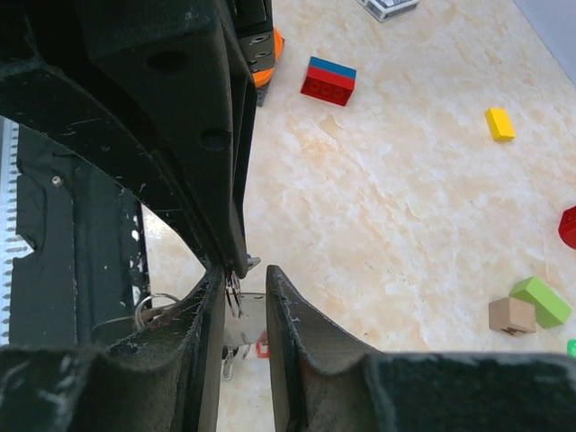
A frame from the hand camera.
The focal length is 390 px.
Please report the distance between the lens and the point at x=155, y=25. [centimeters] 6.0 cm
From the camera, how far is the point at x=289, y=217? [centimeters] 43.1 cm
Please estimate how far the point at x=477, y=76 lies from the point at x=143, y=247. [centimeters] 56.1 cm
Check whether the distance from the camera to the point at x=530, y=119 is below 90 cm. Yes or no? yes
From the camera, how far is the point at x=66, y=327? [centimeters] 32.0 cm
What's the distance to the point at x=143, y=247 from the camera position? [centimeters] 37.5 cm
